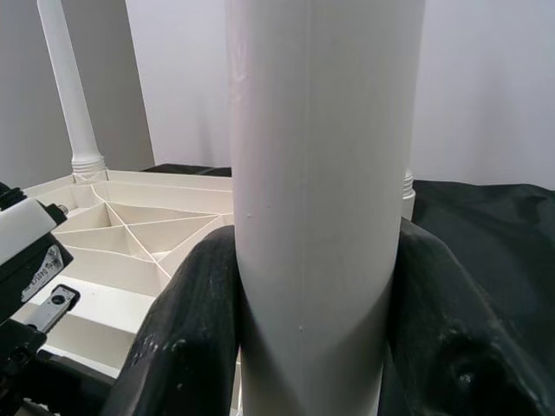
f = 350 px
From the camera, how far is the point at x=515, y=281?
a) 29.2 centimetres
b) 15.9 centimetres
a) 29.2 centimetres
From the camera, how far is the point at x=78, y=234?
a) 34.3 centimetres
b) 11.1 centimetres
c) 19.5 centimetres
a) 34.3 centimetres
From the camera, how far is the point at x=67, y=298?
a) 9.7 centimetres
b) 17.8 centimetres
b) 17.8 centimetres
